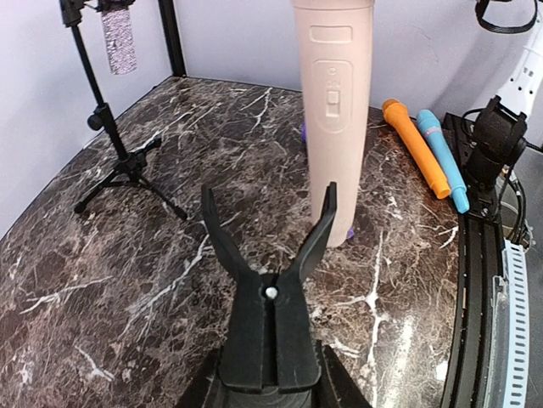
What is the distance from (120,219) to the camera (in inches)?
15.82

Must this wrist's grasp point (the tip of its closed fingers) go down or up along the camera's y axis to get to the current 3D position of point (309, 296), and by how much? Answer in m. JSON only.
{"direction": "down", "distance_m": 0.049}

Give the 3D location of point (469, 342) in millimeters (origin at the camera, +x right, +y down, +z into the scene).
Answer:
(241, 161, 256)

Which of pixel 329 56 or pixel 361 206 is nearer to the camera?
pixel 329 56

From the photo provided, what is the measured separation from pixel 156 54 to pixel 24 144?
42.6cm

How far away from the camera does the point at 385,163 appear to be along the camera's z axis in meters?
0.452

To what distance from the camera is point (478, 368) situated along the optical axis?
23.4 centimetres

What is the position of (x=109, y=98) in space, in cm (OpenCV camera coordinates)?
(-36.1, -24.7, 57.9)

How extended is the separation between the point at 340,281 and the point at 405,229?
0.125 meters

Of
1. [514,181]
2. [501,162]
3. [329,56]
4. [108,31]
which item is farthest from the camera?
[514,181]

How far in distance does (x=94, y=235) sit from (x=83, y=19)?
444mm

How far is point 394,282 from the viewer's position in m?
0.319

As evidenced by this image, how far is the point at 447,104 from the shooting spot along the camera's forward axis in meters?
0.545

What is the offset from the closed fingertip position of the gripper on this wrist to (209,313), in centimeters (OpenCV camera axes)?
(-6.4, 6.8, 21.6)

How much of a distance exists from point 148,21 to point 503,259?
2.920 feet

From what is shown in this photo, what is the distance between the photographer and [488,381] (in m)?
0.219

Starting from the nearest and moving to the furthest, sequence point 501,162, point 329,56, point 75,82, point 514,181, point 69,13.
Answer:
point 329,56 < point 69,13 < point 501,162 < point 514,181 < point 75,82

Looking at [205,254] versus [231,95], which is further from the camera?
[231,95]

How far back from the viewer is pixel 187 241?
1.222ft

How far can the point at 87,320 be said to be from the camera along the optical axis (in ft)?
0.980

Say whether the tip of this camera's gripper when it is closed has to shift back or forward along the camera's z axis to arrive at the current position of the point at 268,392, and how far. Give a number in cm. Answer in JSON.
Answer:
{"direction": "back", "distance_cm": 1.7}

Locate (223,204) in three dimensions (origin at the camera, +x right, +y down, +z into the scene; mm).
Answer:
(-58, -1, 412)

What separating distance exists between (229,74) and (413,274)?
66.8cm

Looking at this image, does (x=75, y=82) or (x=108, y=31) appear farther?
(x=75, y=82)

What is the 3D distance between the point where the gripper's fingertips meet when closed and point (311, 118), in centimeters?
11.0

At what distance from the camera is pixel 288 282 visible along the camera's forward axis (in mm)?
99

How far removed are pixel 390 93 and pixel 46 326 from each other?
0.777 m
